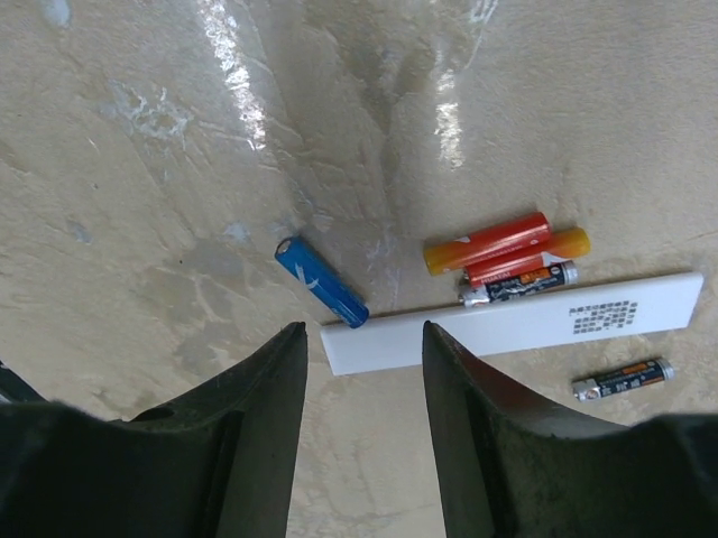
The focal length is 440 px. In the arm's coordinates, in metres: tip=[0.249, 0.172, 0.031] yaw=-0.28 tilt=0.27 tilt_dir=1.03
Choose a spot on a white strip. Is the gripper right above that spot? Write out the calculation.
White strip: at (534, 322)
Where the gripper would land: (359, 285)
Error right in the image ~ 0.071 m
Error up in the image ~ -0.018 m
Image right, in the arm's axes = (cos(yaw), sin(yaw)) = (cos(-0.28), sin(-0.28)) = (0.961, -0.276)
Image up, in the arm's axes = (-sin(yaw), cos(yaw)) = (0.276, 0.961)
Move = error right * image right + error up * image up = 0.071 * (0.961, -0.276) + (-0.018) * (0.276, 0.961) = (0.063, -0.037) m
Goal = tip + move = (0.249, 0.172) + (0.063, -0.037) = (0.312, 0.135) m
Length of the move = sqrt(0.063**2 + (-0.037)**2) = 0.073 m
Lined up (within 0.02 m)? 0.073 >= 0.02, so no
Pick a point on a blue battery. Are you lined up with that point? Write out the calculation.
Blue battery: at (295, 254)
Where the gripper would land: (359, 285)
Error right in the image ~ -0.022 m
Error up in the image ~ 0.019 m
Image right, in the arm's axes = (cos(yaw), sin(yaw)) = (cos(-0.28), sin(-0.28)) = (0.961, -0.276)
Image up, in the arm's axes = (-sin(yaw), cos(yaw)) = (0.276, 0.961)
Move = error right * image right + error up * image up = -0.022 * (0.961, -0.276) + 0.019 * (0.276, 0.961) = (-0.016, 0.024) m
Goal = tip + move = (0.249, 0.172) + (-0.016, 0.024) = (0.233, 0.196) m
Length of the move = sqrt((-0.016)**2 + 0.024**2) = 0.029 m
Lined up (within 0.02 m)? 0.029 >= 0.02, so no
